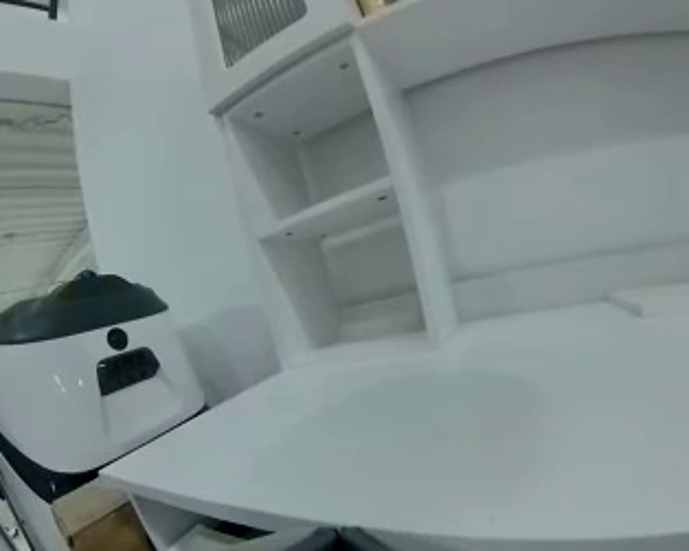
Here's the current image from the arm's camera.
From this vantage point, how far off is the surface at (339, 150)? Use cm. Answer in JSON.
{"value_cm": 77.3}
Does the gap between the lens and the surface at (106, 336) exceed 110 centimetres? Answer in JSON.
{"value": false}
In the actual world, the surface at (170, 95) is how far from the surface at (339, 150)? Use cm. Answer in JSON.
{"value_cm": 73.0}
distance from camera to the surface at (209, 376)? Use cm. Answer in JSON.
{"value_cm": 107.5}
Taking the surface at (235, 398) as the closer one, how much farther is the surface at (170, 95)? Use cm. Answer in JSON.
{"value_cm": 59.2}
